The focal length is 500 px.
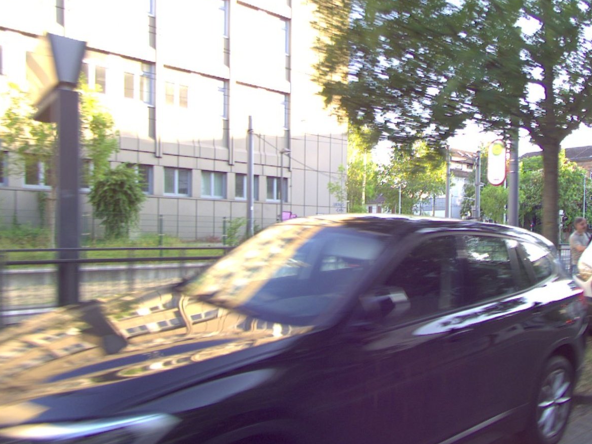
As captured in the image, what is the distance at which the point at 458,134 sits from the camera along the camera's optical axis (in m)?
7.03

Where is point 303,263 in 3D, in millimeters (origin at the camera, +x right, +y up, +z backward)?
(50, -246, -3070)

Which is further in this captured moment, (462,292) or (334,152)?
(334,152)

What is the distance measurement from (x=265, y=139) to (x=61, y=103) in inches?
1009

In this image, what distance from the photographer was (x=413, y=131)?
241 inches

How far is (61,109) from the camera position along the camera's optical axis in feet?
20.5

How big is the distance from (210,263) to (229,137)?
88.7ft

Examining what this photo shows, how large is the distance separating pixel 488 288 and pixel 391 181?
65.3m

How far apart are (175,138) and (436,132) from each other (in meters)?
23.8

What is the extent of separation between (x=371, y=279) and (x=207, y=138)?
26.6 meters

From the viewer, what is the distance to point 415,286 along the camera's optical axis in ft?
10.4

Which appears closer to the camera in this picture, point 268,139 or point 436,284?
point 436,284

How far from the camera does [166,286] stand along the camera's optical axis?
10.7 ft

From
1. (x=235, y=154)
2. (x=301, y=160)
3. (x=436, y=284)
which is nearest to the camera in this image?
(x=436, y=284)

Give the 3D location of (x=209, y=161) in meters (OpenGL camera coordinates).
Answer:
(-4.91, 3.33, -29.19)

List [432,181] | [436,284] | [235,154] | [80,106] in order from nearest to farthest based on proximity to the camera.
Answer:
[436,284]
[80,106]
[235,154]
[432,181]

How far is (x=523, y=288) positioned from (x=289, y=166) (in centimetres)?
2953

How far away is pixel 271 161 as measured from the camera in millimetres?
31631

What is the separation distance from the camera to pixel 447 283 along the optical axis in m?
3.00

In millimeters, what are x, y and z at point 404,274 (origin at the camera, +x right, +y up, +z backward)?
(701, -328, -3185)

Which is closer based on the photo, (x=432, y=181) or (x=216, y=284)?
(x=216, y=284)

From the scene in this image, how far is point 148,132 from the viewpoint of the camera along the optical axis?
2724 centimetres

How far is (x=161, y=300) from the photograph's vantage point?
126 inches
